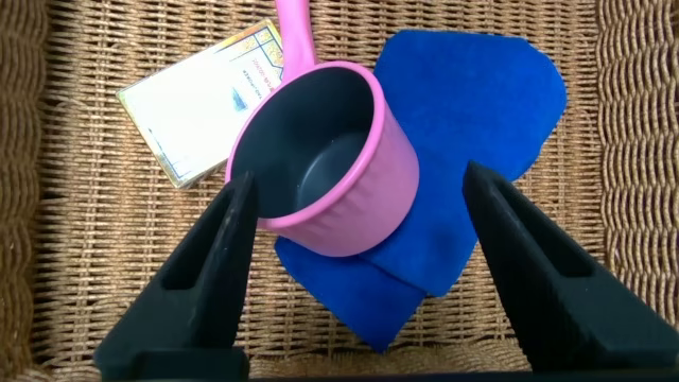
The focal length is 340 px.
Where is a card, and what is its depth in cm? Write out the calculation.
Position in the image: (196, 107)
Opposite edges: (146, 141), (282, 75)
Apparent size = sqrt((282 - 146)**2 + (141 - 75)**2) = 151 px
True size ~ 8.5 cm
Depth = focal length * true size / apparent size = 340 * 8.5 / 151 = 19.1 cm
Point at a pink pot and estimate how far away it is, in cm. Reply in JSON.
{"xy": [329, 158], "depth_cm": 18.1}
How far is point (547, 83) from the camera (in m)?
0.189
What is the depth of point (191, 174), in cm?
19.2
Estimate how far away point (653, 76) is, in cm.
23.5
